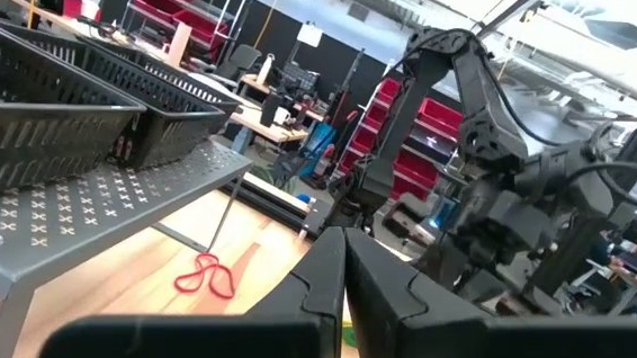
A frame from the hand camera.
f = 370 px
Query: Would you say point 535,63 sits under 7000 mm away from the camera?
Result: Yes.
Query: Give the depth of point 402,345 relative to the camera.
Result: 5.9 cm.
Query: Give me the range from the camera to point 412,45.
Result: 61.6 cm.
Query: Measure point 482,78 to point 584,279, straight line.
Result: 413.0 cm.
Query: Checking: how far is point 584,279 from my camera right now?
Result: 363.2 cm.
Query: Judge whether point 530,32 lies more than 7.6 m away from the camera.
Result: No.
